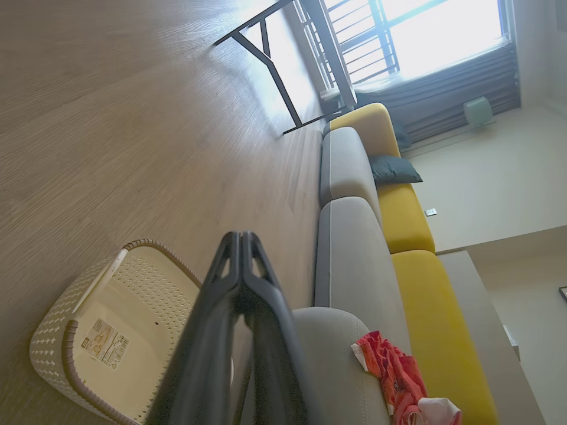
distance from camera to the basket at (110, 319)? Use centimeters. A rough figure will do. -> Maybe 49 cm.
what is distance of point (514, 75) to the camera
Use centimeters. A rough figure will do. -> Maybe 325 cm.
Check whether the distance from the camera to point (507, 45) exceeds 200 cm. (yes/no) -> Yes.
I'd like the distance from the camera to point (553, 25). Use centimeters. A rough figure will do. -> Approximately 288 cm.
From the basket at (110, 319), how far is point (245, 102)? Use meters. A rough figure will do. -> About 1.15 m apart.
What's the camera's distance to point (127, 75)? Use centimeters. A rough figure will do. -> I'd estimate 70 cm.
